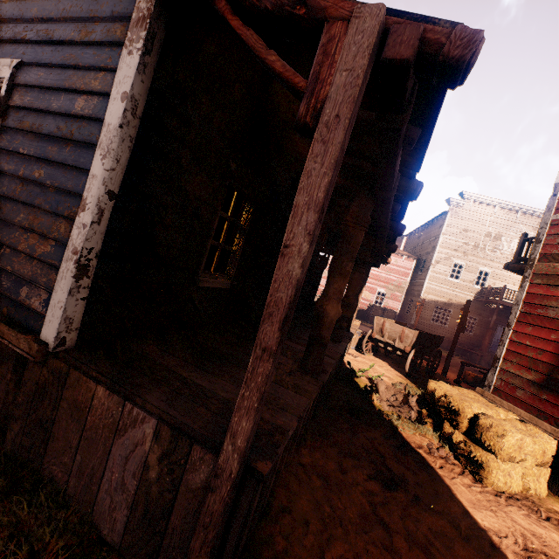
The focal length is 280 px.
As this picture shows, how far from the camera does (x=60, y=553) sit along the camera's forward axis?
5.70ft

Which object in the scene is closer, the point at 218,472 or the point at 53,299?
the point at 218,472

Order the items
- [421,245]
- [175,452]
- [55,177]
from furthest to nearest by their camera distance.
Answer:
[421,245] → [55,177] → [175,452]

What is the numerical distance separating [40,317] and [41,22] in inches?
111

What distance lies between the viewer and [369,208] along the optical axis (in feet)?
12.1

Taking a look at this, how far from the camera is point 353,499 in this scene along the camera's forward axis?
316 centimetres

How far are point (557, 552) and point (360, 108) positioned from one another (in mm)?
5541

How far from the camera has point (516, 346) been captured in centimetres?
587

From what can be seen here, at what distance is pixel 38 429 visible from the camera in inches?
89.7

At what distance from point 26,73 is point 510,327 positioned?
872cm

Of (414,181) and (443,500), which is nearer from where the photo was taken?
(414,181)

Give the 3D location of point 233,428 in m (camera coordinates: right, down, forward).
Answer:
(-0.26, 0.84, 1.58)

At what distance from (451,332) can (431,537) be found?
23.8 meters

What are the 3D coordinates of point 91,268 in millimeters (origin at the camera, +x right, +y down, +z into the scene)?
(-1594, -92, 2367)

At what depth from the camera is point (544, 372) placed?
525cm

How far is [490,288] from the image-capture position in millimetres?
21422

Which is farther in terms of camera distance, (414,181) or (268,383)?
(414,181)

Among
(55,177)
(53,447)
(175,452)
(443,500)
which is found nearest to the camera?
(175,452)

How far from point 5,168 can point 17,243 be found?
2.60 feet

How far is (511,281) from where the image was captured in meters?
22.5

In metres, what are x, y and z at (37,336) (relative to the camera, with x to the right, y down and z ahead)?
(-2.03, 0.48, 2.34)

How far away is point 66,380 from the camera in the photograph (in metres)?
2.21

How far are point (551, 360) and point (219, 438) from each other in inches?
253
